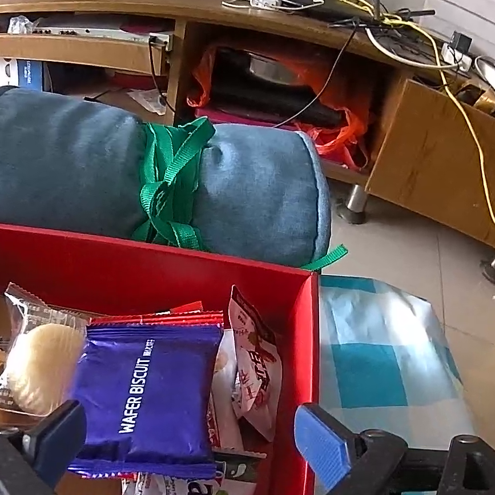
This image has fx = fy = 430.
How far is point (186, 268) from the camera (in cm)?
27.8
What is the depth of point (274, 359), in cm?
29.0
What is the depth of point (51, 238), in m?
0.280
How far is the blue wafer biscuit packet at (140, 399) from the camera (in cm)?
20.9
